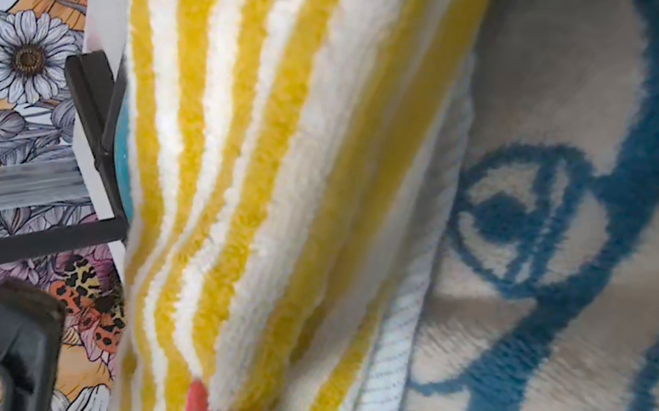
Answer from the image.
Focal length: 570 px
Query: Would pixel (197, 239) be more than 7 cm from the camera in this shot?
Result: Yes.
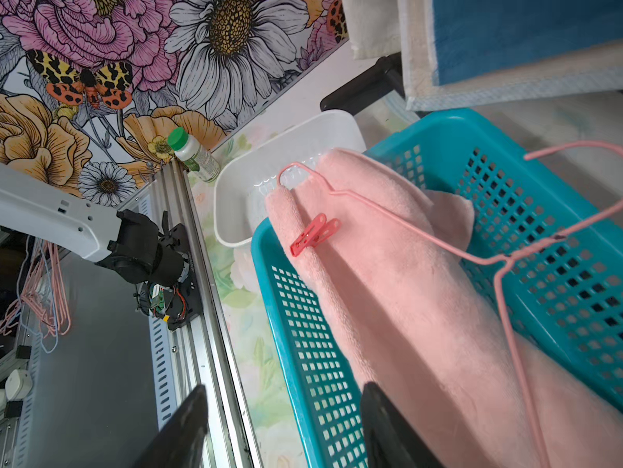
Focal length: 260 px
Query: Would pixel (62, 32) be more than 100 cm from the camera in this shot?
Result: No.
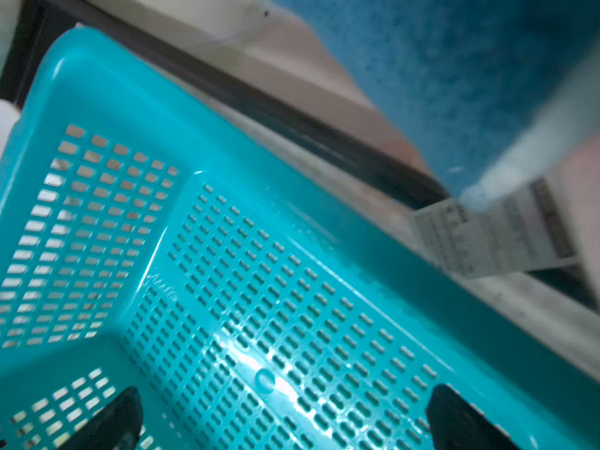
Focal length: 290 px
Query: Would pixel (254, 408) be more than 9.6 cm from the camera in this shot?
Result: Yes.
